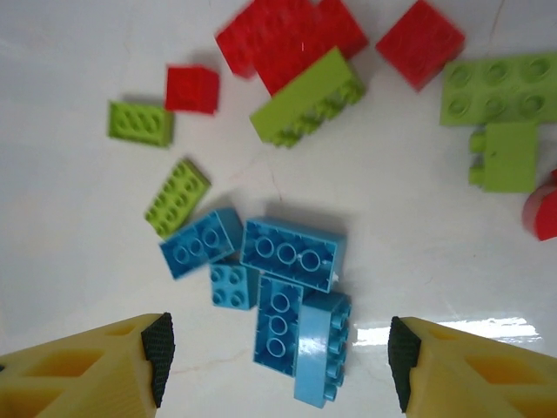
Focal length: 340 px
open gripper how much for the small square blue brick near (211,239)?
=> 1.3 inches wide.
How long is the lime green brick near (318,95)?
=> I'd say 2.5 inches.
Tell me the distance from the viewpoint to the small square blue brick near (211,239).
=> Roughly 9.7 inches.
